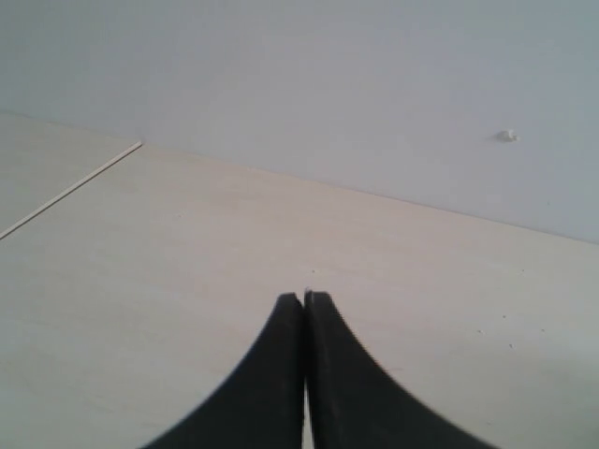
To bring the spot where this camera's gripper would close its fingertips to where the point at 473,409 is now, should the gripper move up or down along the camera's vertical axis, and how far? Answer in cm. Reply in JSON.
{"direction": "down", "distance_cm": 13.1}

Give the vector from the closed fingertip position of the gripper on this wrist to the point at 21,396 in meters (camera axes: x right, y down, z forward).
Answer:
(-0.192, 0.101, 0.200)

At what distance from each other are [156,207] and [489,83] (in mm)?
439

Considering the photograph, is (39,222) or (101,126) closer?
(39,222)

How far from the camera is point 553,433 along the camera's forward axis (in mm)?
361

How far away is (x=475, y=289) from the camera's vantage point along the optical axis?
51.5 centimetres

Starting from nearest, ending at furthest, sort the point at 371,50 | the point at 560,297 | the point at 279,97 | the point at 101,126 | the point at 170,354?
the point at 170,354 → the point at 560,297 → the point at 371,50 → the point at 279,97 → the point at 101,126

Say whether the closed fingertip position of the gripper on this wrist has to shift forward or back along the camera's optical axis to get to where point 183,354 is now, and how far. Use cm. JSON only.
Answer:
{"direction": "forward", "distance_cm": 25.4}

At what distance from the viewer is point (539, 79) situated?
0.563 metres

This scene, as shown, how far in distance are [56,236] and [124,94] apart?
273mm

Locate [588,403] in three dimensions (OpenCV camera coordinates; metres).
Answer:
(0.246, 0.170, 0.394)

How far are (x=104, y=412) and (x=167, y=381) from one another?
4.7 cm

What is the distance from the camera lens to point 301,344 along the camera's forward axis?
93 mm

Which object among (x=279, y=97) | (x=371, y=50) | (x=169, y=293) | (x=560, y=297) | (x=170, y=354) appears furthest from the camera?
(x=279, y=97)

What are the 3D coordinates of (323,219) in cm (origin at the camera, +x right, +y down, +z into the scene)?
(3.4, 2.0, 60.4)

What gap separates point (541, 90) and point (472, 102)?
79 mm

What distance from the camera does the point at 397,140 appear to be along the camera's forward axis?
637 millimetres

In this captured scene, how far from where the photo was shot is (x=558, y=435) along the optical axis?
360mm

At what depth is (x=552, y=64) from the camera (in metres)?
0.552

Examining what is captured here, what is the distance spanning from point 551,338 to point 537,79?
0.304 meters

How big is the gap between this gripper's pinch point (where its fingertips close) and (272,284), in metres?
0.353

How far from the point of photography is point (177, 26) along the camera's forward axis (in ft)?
1.997

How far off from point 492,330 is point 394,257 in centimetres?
13.4

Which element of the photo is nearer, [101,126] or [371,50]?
[371,50]

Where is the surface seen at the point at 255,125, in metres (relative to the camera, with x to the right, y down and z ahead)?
(-0.062, -0.113, 0.664)

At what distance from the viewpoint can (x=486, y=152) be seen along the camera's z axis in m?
0.623
